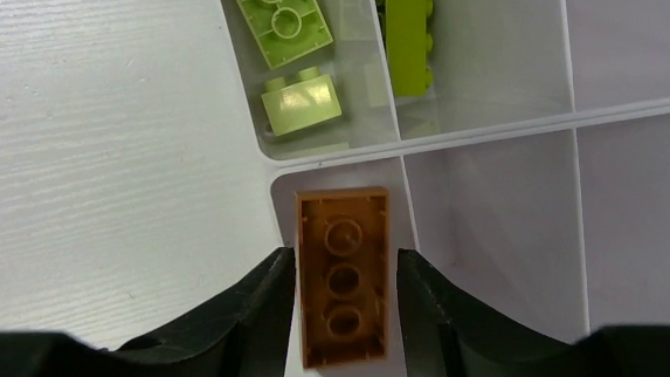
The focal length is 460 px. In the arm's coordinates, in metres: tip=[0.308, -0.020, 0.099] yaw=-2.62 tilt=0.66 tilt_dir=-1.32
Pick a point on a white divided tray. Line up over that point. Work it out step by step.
White divided tray: at (539, 172)
Going straight down, the gripper lands at: (344, 258)
Error right in the picture ≈ 0.073 m
Error up in the picture ≈ 0.023 m
Picture right, in the arm's axes = (cos(yaw), sin(yaw)) = (cos(-2.62), sin(-2.62)) = (-0.867, -0.498)
Picture up, in the arm's axes = (-sin(yaw), cos(yaw)) = (0.498, -0.867)
Move = error right × picture right + error up × picture up = 0.073 × (-0.867, -0.498) + 0.023 × (0.498, -0.867) = (-0.052, -0.056) m
Goal = tip + move = (0.308, -0.020) + (-0.052, -0.056) = (0.256, -0.076) m
Length of the move = √((-0.052)² + (-0.056)²) = 0.076 m
Already lined up (within 0.02 m)? 0.076 ≥ 0.02, so no
